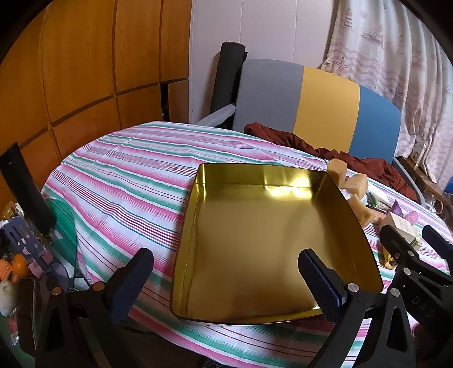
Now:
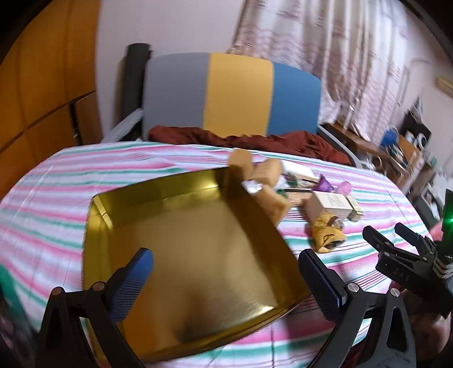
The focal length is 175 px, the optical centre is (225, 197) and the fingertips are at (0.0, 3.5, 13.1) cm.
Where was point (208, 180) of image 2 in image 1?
[306, 179]
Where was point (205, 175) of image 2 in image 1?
[306, 174]
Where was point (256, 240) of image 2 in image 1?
[340, 242]
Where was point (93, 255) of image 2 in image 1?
[190, 218]
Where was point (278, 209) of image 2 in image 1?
[364, 217]
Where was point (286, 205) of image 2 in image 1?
[370, 216]
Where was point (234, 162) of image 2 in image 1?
[332, 168]
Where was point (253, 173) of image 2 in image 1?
[345, 183]
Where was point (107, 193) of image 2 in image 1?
[215, 164]
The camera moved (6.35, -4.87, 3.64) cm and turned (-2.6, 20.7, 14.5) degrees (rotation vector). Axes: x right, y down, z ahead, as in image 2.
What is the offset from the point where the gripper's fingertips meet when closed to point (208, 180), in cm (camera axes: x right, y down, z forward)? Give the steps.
In image 1: (306, 179)
Lens distortion: too large to triangulate
Depth by eye: about 35.2 cm
Right of the camera: about -3.4 cm
Down from the camera: about -3.6 cm
Offset = (right, down, depth) - fingertips = (-3.4, -3.6, 35.2) - (0.0, 3.5, 13.1) = (-3.4, -7.1, 22.1) cm
If I closed now, would that point be between the fingertips? no
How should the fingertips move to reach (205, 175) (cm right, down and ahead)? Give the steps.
In image 1: (306, 174)
Lens distortion: too large to triangulate
Depth by eye: about 34.2 cm
Right of the camera = (x - centre x) * depth / focal length = (205 - 225) * 34.2 / 175 = -3.9 cm
Down from the camera = (y - centre y) * depth / focal length = (175 - 197) * 34.2 / 175 = -4.3 cm
Offset = (right, down, depth) - fingertips = (-3.9, -4.3, 34.2) - (0.0, 3.5, 13.1) = (-3.9, -7.8, 21.1) cm
If I closed now, would that point be between the fingertips? no
